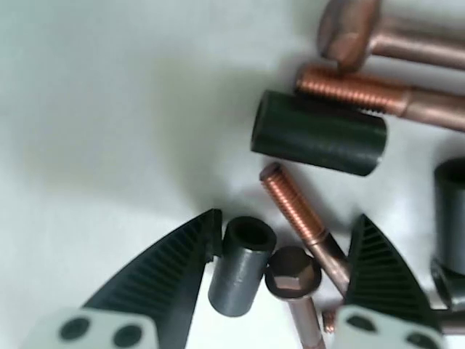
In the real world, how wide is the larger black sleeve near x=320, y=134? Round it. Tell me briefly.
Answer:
About 2 centimetres, judging by the image.
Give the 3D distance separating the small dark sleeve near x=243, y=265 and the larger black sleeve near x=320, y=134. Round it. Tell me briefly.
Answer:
Just about 6 centimetres.
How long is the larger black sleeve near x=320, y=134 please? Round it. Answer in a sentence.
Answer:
I'd guess 4 centimetres.
